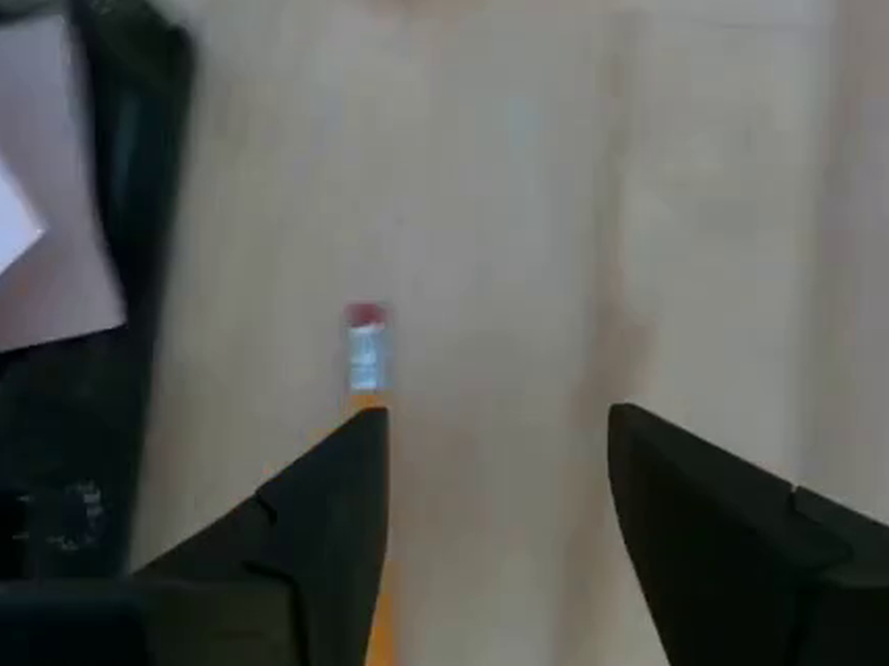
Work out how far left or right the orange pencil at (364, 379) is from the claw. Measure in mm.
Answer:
Left: 25 millimeters.
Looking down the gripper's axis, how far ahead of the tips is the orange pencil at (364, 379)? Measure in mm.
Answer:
40 millimeters.
